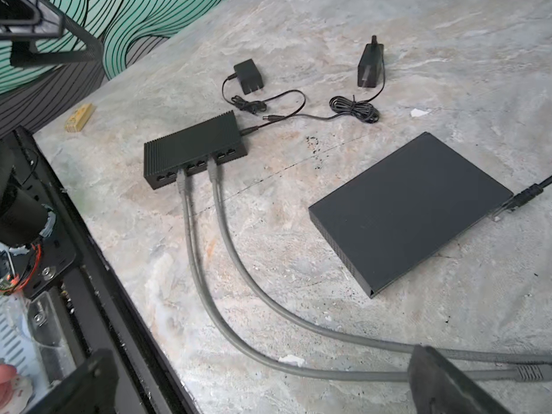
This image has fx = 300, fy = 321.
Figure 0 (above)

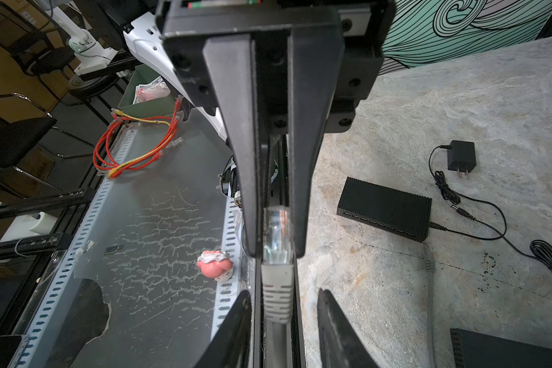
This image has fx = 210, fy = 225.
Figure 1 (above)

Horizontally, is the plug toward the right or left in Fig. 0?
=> right
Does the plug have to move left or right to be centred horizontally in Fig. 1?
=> left
